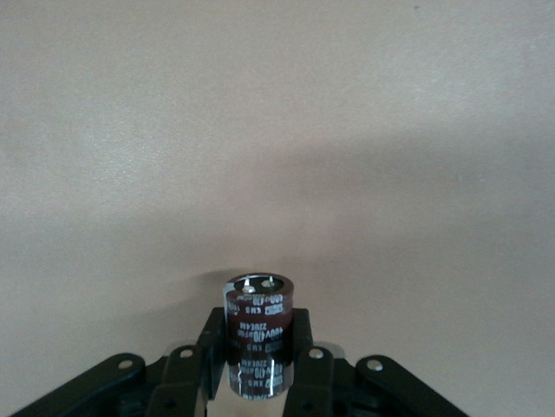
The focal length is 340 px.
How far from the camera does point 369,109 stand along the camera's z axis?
0.174m

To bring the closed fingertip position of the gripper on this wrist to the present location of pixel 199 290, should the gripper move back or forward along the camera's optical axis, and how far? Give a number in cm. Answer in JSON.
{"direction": "forward", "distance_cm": 2.4}

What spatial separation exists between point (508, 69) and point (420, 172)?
68 mm

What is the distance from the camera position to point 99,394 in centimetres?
9.6

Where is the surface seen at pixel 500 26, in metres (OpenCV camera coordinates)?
(0.112, -0.094, 0.169)

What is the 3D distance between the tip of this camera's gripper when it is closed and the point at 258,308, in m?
0.047

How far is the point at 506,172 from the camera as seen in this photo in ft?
0.592

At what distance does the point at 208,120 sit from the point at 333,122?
0.065 m

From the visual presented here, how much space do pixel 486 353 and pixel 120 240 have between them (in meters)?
0.221

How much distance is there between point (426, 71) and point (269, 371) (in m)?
0.161

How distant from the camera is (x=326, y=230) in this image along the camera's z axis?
184 millimetres

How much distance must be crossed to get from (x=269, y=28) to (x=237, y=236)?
4.25 inches

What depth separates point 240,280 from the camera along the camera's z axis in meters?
0.141

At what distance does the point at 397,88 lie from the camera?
17.3 centimetres

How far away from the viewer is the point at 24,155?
0.175 metres

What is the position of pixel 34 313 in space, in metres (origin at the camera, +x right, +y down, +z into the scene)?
(-0.140, 0.057, 0.189)

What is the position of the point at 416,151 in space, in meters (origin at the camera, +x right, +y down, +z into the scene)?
(0.072, -0.032, 0.178)

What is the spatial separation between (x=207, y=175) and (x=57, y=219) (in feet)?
0.281

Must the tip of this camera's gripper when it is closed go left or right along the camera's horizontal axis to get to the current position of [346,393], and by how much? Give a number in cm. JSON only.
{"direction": "right", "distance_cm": 3.1}

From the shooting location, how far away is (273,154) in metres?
0.177

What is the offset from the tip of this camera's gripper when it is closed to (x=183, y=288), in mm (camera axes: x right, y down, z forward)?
(-44, -19, 24)

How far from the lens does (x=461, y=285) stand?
190 millimetres

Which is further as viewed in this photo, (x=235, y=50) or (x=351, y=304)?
(x=351, y=304)
